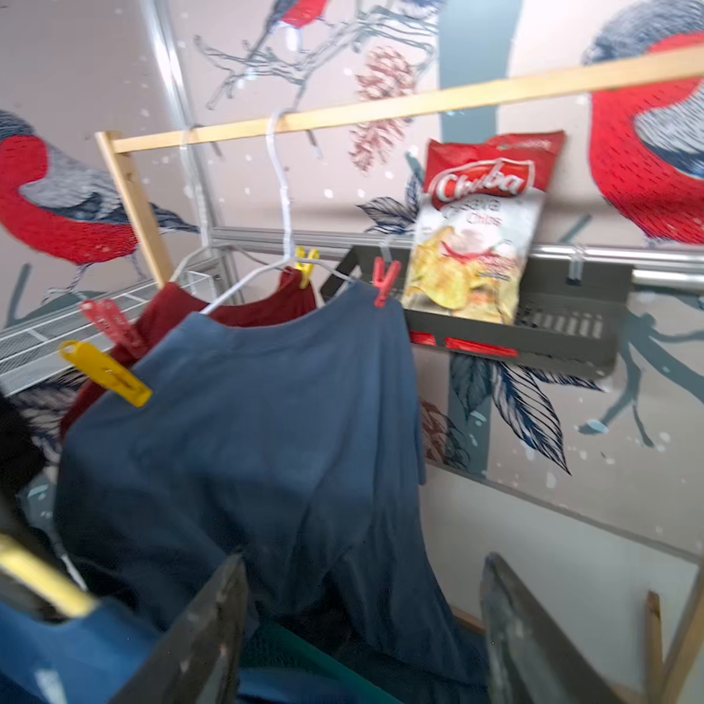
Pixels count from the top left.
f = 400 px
Looking at the image, does the blue t-shirt seen at (270, 440) sit to the right of the end effector? (yes/no)
no

Depth of the blue t-shirt seen at (270, 440) from the viewer? (in millimetres) Number only.
368

